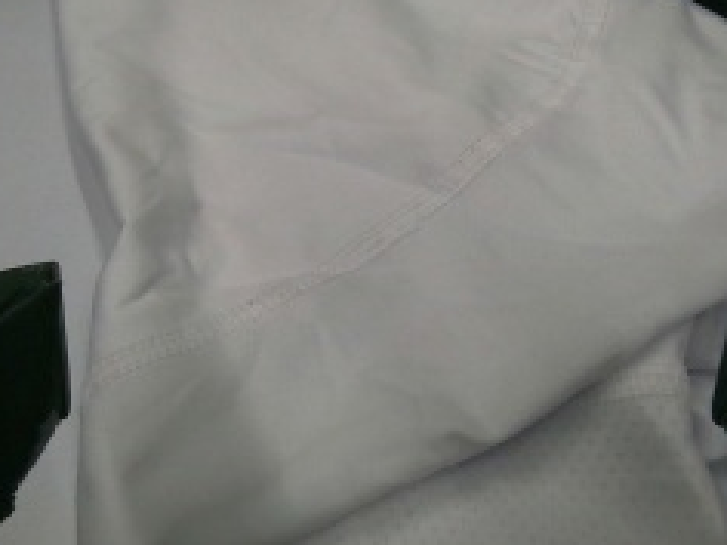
How far off is the white cloth located at (361, 250) from whoever took this picture?
A. 8.0 cm
B. 29.3 cm
C. 15.3 cm
D. 56.2 cm
C. 15.3 cm

Point (170, 161) vs point (515, 309): is the first one farther from the camera?
A. Yes
B. No
A. Yes

Need depth of point (349, 201) from the camera.
A. 16.1 cm
B. 9.4 cm
A. 16.1 cm

Camera-to-point (383, 201) range?
A. 16.0 cm
B. 8.3 cm
C. 30.9 cm
A. 16.0 cm

Which has the lower depth value, point (146, 438) or point (7, 407)?
A. point (146, 438)
B. point (7, 407)
B. point (7, 407)

So how far is point (7, 407) from the white cloth located at (361, 250)?
A. 2.6 cm
B. 4.0 cm
C. 6.0 cm
D. 9.0 cm
D. 9.0 cm

Given 8 cm, is point (103, 7) nearer the camera than that?
A. Yes
B. No
B. No

Between point (349, 201) and point (170, 161), how far is it?
A. 21.0 cm
B. 5.0 cm
C. 2.4 cm
D. 10.2 cm
B. 5.0 cm

